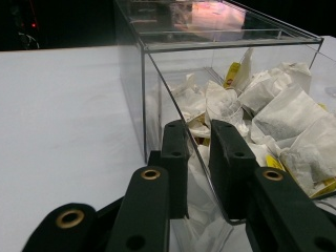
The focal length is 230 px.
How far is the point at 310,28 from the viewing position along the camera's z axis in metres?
1.288

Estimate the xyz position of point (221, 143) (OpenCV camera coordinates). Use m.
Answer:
(0.020, 0.007, 0.085)

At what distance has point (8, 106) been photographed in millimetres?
282

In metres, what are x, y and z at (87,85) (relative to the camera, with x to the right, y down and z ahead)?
(-0.115, -0.058, 0.332)

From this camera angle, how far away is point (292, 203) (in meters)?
0.058

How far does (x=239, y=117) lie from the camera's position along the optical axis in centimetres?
18.0

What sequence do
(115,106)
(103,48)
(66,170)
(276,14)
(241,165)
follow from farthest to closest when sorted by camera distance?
(276,14)
(103,48)
(115,106)
(66,170)
(241,165)

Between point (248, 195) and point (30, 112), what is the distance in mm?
278

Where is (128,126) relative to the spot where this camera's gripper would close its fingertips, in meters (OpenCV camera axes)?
(-0.058, -0.007, 0.150)

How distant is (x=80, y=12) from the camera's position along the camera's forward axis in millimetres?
1544

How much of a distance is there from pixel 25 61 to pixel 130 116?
0.778 feet

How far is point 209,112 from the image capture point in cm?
18.1

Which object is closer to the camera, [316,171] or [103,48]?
[316,171]

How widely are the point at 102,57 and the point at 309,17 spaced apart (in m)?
1.367

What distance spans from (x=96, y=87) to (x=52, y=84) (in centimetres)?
6.2

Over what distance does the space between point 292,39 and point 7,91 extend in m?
0.341

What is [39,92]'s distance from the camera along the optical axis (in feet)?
1.019

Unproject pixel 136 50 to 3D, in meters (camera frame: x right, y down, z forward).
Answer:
(-0.024, -0.059, 0.176)

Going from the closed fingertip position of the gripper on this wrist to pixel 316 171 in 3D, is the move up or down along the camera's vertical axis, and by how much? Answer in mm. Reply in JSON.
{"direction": "down", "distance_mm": 21}

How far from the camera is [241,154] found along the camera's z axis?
3.07 inches

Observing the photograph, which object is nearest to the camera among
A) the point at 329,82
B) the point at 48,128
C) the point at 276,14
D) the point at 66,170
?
the point at 329,82

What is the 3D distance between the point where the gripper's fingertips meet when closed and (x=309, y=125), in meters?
0.106

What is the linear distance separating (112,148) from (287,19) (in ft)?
5.127

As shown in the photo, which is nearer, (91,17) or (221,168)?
(221,168)

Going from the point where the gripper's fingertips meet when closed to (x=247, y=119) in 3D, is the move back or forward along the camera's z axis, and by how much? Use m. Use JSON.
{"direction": "forward", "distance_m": 0.072}

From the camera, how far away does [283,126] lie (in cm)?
16.7

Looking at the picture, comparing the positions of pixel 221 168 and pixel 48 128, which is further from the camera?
pixel 48 128
